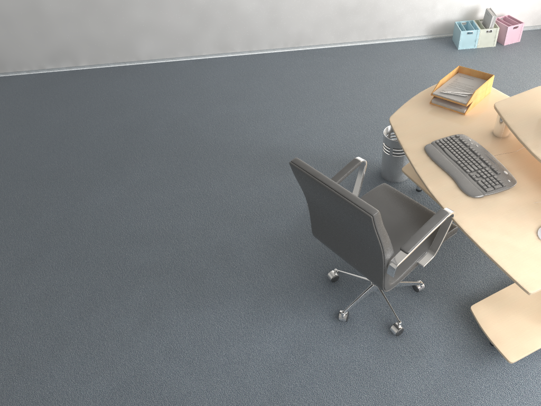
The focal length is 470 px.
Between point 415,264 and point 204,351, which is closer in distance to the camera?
point 415,264

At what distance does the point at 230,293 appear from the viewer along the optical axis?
2.86 m

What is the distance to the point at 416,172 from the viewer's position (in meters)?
2.38

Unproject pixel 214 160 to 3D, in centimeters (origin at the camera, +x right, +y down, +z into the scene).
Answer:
(-46, -35, 388)

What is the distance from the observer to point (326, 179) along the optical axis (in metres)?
1.92

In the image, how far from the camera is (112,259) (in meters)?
3.17

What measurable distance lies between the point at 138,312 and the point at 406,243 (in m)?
1.67

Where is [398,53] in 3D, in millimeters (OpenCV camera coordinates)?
(1339, -1560, 4898)

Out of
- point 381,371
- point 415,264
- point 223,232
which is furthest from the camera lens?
point 223,232

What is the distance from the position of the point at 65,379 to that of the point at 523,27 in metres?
5.03

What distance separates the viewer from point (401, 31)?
16.6ft

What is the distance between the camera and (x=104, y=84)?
515 centimetres

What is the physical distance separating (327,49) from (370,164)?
6.81 feet

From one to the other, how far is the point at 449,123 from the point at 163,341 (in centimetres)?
204

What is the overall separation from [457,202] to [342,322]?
36.5 inches

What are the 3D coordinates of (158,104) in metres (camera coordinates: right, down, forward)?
(-1.12, -0.98, 4.67)

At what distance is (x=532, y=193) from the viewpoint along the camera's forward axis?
217 centimetres

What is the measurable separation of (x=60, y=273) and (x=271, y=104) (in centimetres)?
238

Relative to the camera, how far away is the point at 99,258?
3.20m

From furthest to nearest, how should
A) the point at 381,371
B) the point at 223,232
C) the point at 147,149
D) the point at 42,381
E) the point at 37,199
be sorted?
1. the point at 147,149
2. the point at 37,199
3. the point at 223,232
4. the point at 42,381
5. the point at 381,371

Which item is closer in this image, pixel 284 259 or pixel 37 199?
pixel 284 259

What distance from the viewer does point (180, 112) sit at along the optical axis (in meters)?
4.52

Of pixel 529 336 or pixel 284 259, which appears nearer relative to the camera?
pixel 529 336
